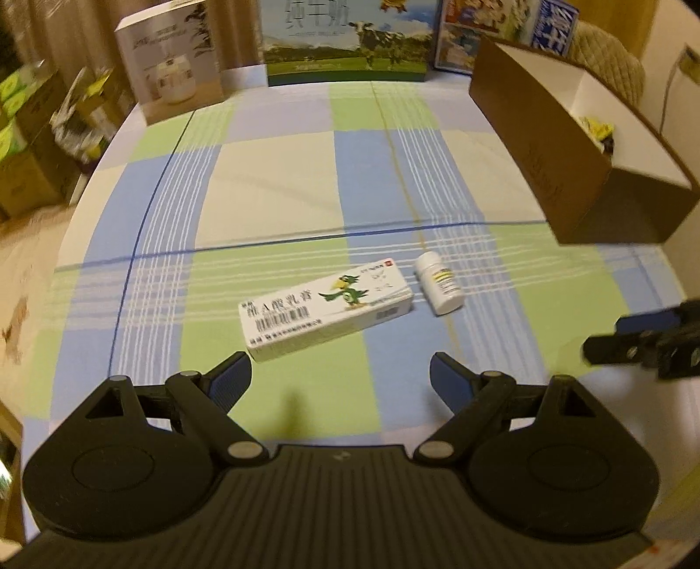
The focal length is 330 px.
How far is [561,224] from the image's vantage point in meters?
0.290

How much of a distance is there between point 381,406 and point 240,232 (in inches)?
7.99

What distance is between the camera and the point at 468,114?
0.433m

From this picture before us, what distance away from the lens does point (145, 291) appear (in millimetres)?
266

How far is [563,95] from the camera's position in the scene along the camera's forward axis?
0.447 metres

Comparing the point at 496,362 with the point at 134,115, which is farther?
the point at 134,115

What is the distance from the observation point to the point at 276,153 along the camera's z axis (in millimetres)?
366

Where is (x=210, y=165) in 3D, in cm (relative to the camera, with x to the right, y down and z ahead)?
(-15.9, -13.6, 35.7)

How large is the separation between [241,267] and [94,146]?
88.3 centimetres

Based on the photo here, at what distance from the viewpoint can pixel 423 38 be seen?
41.3 centimetres

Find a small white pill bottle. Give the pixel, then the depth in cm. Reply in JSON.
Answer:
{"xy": [438, 283], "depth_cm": 24.5}

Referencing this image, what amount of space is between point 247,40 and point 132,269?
49.5 centimetres

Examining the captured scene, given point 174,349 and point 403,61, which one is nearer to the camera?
point 174,349

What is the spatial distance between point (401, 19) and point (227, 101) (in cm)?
30.6

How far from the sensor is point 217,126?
406 millimetres

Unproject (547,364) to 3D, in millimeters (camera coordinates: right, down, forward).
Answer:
(172, 72, 228)

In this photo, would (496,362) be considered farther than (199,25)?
No

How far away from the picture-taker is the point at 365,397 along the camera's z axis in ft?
0.721
